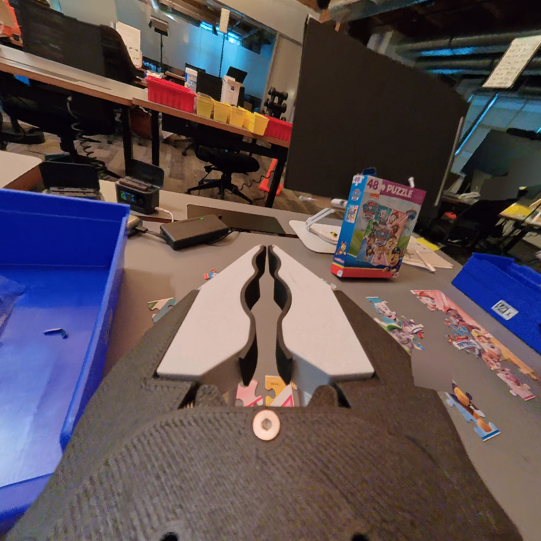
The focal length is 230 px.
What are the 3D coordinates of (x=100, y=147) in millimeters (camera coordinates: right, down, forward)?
(-1964, -1423, 2625)

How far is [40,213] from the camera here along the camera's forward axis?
0.923 feet

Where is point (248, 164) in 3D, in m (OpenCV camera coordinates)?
(-0.201, -0.983, 2.115)

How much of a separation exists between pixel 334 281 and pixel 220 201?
15.85 inches

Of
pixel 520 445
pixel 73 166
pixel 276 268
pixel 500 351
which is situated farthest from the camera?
pixel 500 351

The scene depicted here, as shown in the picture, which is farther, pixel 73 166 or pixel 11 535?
pixel 73 166

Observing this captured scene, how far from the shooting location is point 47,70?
1.235 m

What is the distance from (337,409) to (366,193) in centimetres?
47.4

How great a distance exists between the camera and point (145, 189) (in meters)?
0.471

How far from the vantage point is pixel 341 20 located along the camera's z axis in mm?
4567

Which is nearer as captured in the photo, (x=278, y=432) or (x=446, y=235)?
(x=278, y=432)

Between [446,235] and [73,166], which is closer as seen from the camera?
[73,166]

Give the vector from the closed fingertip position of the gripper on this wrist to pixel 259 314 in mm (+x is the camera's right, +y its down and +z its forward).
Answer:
(-18, 85, 211)

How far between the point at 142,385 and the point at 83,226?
0.338 metres

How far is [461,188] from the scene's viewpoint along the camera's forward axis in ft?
12.541

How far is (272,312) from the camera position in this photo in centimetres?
37.5

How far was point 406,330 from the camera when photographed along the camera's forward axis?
43.8 cm

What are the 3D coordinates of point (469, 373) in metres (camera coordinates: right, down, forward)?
(0.347, 0.179, 0.395)

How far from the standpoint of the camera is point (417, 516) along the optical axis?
3.9 centimetres

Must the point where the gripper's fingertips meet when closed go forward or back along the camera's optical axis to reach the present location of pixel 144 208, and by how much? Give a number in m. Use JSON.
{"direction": "forward", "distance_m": 0.336}

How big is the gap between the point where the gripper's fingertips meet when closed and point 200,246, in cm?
34.2

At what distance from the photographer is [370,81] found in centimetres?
45.6

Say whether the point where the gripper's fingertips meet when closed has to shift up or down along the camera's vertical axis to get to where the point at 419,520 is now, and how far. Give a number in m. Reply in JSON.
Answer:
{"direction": "down", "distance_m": 0.057}

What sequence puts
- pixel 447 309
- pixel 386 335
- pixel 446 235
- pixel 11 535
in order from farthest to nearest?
1. pixel 446 235
2. pixel 447 309
3. pixel 386 335
4. pixel 11 535

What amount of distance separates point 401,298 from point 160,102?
1667mm

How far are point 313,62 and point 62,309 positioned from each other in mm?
557

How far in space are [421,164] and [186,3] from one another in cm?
739.1
